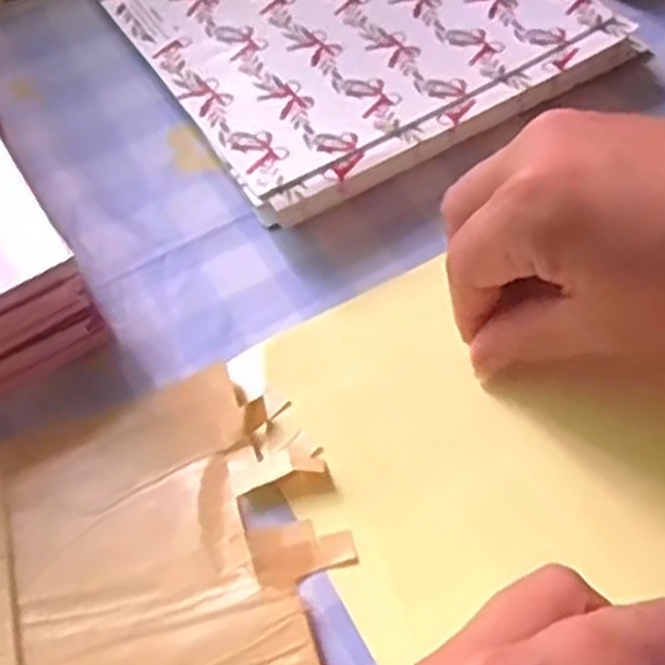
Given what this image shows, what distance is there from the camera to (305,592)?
278 millimetres

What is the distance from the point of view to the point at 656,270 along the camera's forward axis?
0.24m

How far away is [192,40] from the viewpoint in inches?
15.61

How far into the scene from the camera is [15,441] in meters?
0.32

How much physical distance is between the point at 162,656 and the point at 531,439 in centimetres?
12.9

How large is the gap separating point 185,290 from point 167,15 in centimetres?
14.0

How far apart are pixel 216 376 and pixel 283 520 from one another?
57 millimetres

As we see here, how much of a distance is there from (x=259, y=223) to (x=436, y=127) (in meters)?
0.08

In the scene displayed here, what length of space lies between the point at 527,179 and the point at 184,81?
0.19 meters

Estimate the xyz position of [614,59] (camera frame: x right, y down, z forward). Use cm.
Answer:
(12.2, -11.8, 37.8)

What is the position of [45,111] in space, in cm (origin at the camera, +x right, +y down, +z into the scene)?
(-13.0, -10.1, 42.2)

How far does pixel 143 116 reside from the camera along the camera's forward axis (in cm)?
41.2

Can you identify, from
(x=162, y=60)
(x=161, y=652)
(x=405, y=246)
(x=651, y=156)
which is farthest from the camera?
(x=162, y=60)

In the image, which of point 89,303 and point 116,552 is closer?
point 116,552

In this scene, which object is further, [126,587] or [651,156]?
[126,587]

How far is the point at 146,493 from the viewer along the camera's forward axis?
0.31 metres

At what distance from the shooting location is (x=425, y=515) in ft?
0.96

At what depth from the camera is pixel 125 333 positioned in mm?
343

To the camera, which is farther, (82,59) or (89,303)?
(82,59)

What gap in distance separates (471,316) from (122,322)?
0.434ft

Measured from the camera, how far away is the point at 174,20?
0.41 metres

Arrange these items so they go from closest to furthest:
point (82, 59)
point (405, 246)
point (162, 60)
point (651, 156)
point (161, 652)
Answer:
1. point (651, 156)
2. point (161, 652)
3. point (405, 246)
4. point (162, 60)
5. point (82, 59)

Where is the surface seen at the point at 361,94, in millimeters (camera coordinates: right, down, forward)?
(12, -97, 364)
